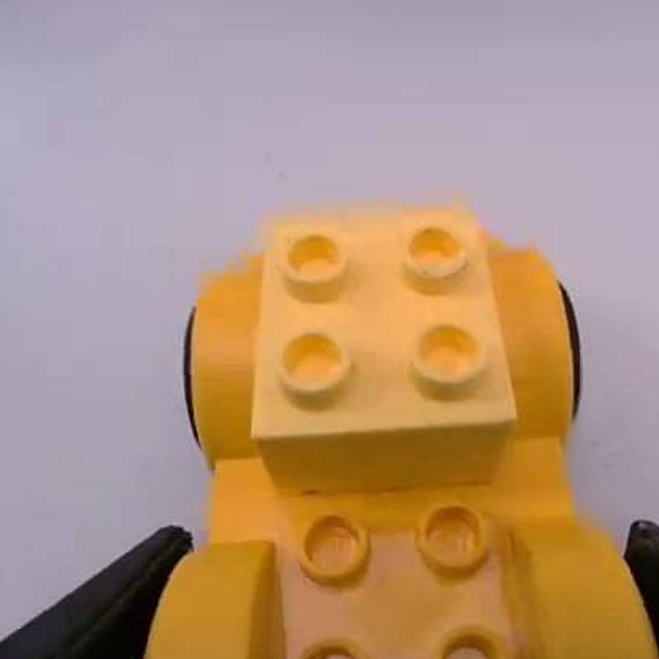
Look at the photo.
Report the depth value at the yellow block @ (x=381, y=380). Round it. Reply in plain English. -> Relative to the camera, the yellow block @ (x=381, y=380) sits at a depth of 3in.
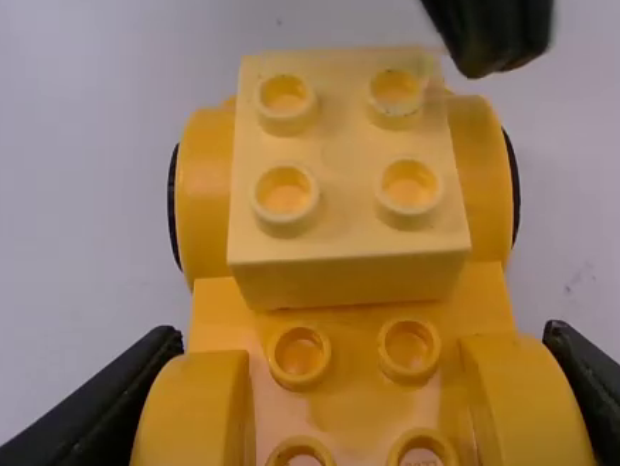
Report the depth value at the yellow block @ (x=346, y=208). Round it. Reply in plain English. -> Relative to the camera, the yellow block @ (x=346, y=208) sits at a depth of 3in.
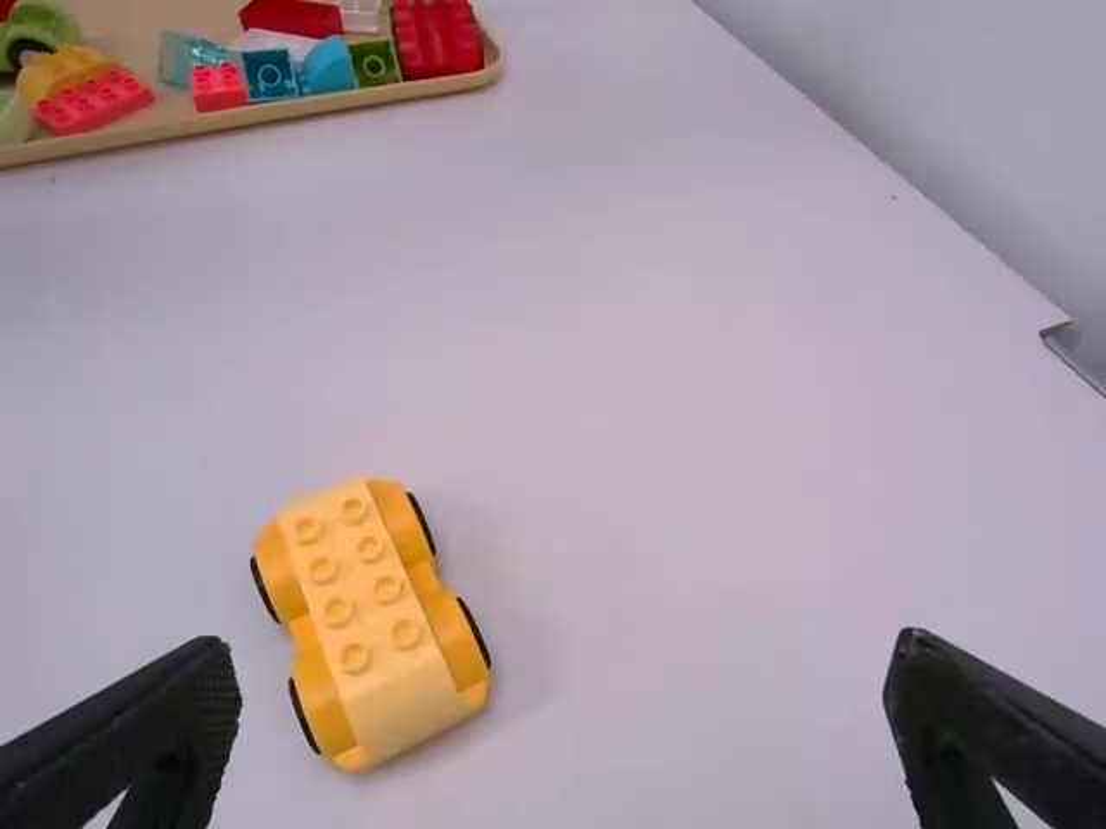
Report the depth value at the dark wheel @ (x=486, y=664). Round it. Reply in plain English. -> Relative to the camera, the dark wheel @ (x=486, y=664) sits at a depth of 9in.
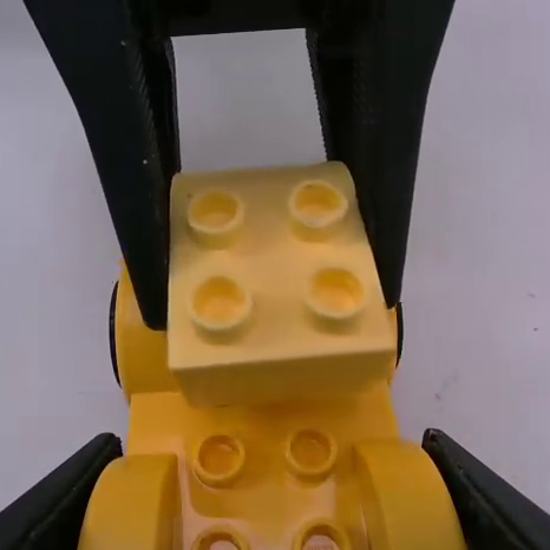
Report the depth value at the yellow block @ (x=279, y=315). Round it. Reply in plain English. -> Relative to the camera, the yellow block @ (x=279, y=315) sits at a depth of 3in.
